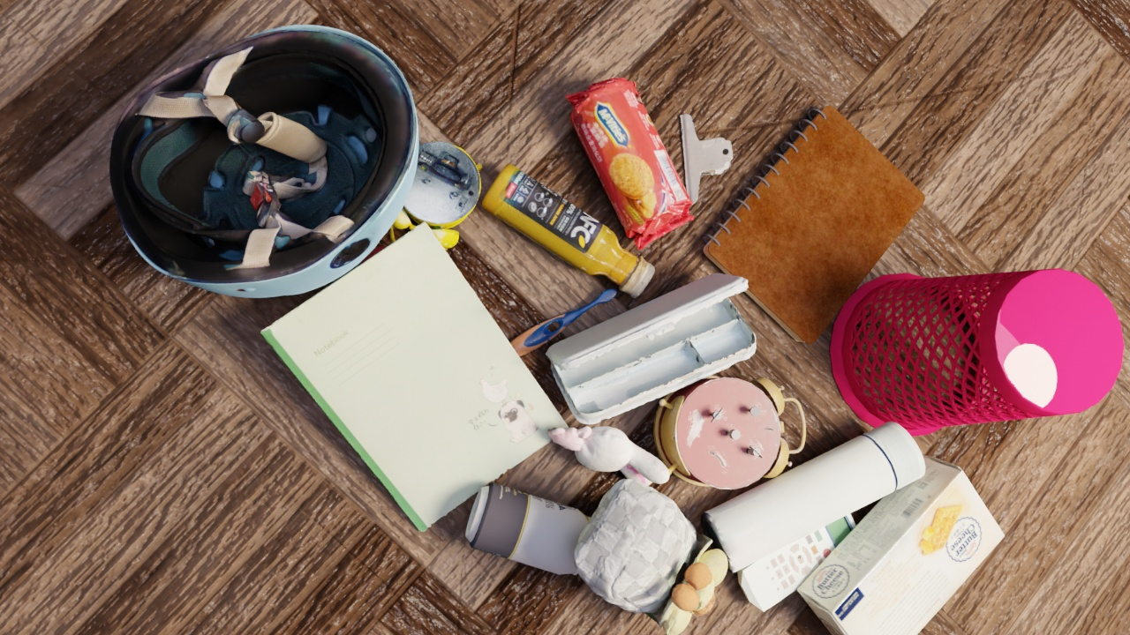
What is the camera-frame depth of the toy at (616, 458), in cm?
80.9
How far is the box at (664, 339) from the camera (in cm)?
80.1
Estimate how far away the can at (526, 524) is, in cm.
79.2
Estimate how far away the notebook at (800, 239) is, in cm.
89.5
